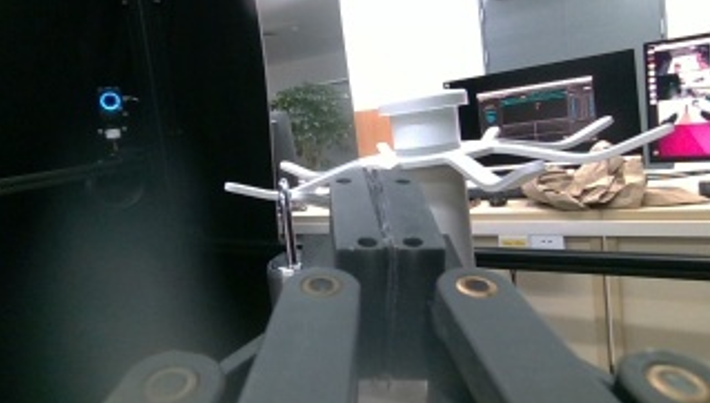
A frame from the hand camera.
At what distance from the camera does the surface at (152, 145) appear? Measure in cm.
It's about 148.6 cm away.
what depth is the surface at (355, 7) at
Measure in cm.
It's about 494.3 cm away.
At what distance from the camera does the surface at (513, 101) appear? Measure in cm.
Estimated at 166.8 cm.
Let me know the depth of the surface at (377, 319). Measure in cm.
The surface at (377, 319) sits about 8.6 cm away.
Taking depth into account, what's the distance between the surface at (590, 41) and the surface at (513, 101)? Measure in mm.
About 3094 mm, straight-line.
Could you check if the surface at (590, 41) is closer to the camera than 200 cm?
No.
